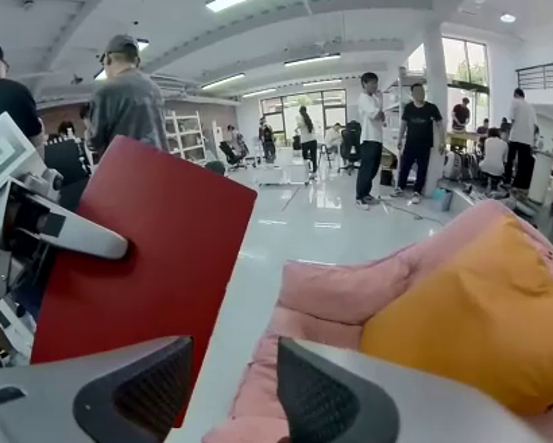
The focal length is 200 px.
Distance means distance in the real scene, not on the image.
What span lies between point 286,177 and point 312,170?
612 millimetres

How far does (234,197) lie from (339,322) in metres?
0.601

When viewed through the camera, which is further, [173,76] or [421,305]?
[173,76]

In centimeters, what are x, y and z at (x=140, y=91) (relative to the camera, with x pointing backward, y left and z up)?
(-72.9, 58.9, 62.1)

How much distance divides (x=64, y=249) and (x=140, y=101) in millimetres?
945

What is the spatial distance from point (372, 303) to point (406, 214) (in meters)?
2.408

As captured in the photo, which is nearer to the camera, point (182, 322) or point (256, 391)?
point (182, 322)

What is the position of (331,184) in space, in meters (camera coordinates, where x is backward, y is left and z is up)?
(-3.946, -1.052, 0.712)

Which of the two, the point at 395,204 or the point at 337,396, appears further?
the point at 395,204

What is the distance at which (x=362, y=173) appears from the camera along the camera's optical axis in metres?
2.687

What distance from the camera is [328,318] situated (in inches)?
24.91

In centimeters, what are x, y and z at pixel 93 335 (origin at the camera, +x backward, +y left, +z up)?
(-11.9, 15.9, -10.1)

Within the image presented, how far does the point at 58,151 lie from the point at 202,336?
151.5 cm

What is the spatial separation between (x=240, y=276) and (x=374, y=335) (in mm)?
1283

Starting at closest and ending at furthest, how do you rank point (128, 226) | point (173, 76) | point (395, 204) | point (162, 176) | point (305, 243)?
1. point (128, 226)
2. point (162, 176)
3. point (305, 243)
4. point (395, 204)
5. point (173, 76)

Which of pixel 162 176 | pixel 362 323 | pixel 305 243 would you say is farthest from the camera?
pixel 305 243

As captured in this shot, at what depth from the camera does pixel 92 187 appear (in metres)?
0.146

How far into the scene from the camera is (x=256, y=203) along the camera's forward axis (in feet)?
10.765

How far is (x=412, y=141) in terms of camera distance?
287.0 cm

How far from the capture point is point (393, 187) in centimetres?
353.6

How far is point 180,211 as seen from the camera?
180 mm

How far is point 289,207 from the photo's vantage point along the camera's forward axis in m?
3.012

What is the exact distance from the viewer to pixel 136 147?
6.64 inches
